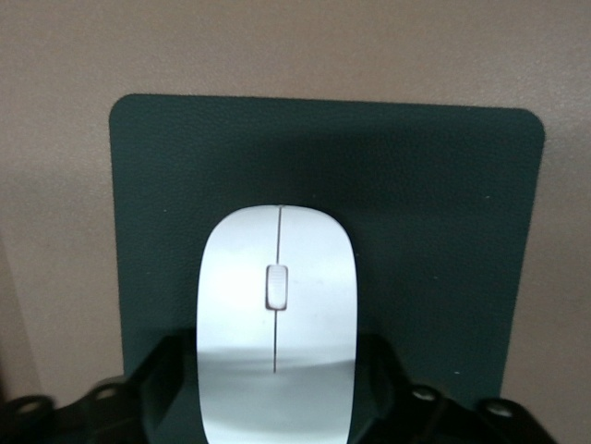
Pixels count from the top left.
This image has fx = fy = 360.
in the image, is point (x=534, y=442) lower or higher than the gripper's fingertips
lower

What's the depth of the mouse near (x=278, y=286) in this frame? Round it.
13 centimetres

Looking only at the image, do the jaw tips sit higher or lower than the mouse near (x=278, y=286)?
lower

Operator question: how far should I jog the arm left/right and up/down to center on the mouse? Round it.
right 0 centimetres / up 4 centimetres

